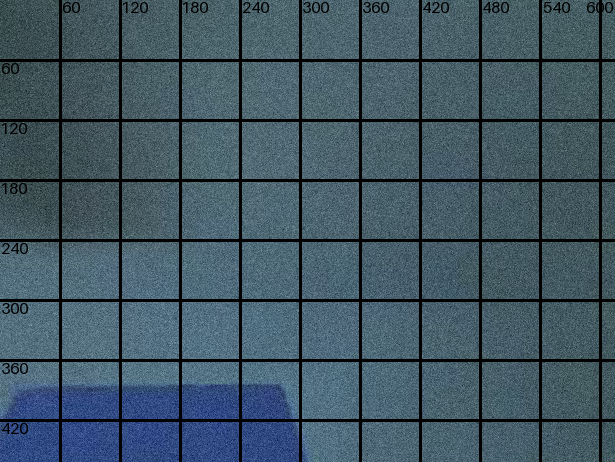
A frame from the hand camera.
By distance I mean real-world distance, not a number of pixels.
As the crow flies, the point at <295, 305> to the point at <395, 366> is five centimetres.
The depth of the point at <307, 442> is thirty-two centimetres.
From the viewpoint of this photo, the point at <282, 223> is thirty centimetres away.
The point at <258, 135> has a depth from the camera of twenty-nine centimetres.
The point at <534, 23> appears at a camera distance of thirty-one centimetres.
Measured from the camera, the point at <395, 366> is thirty-two centimetres away.
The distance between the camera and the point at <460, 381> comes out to thirty-three centimetres.
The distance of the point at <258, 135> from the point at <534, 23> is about eleven centimetres.
